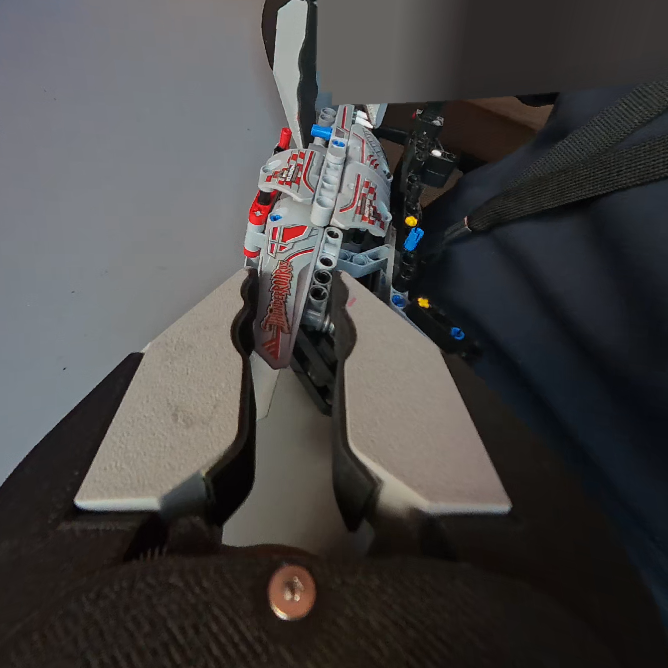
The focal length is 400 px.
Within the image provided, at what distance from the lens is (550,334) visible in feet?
0.61

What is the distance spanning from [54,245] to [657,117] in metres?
0.26

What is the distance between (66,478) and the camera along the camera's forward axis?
0.06m

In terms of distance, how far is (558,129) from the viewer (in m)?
0.22

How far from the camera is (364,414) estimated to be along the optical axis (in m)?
0.08

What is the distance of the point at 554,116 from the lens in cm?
23.1

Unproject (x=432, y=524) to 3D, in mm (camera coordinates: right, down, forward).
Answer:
(15, 29, 66)

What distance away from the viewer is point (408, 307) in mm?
150

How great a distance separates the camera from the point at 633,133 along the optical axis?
174 millimetres

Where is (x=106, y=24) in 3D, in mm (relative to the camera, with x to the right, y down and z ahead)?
(-161, -219, 256)

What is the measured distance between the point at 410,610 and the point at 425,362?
0.05 m

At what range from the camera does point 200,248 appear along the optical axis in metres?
0.20

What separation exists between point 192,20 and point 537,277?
1.033 feet

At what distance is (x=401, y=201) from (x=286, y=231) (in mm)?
68

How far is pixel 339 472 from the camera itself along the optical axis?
3.08 inches

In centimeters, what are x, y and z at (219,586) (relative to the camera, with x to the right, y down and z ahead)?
(-1.5, 3.1, 5.1)
